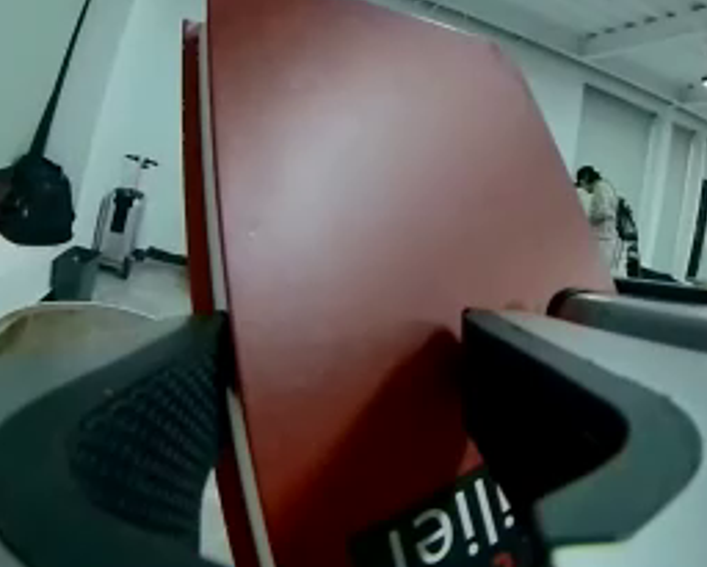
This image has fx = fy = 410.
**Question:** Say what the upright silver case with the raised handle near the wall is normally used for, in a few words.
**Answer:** Carrying belongings when travelling

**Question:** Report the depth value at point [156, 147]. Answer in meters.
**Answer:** 2.81

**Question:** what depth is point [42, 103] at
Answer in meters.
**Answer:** 1.65

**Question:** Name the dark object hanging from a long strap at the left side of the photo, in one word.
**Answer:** Bag

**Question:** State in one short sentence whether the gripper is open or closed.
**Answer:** The gripper is open, with its fingers apart around the red object.

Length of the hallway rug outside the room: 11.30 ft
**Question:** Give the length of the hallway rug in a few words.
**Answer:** 11.30 ft

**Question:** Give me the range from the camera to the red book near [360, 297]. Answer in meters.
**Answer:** 0.10

